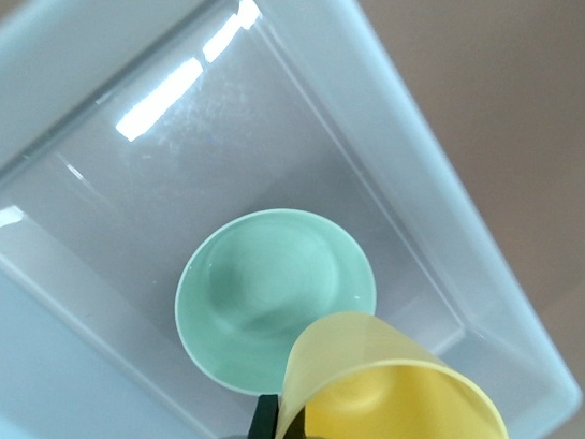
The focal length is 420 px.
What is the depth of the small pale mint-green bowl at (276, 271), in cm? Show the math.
Physical size ≈ 12.7 cm
Edge pixels: (192, 359), (343, 230)
Size in pixels = √((343 - 192)² + (359 - 230)²) = 199 px
Depth = focal length × physical size / size in pixels = 420 × 12.7 / 199 = 26.8 cm
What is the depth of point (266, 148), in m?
0.26
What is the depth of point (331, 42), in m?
0.23
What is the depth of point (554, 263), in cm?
33.0
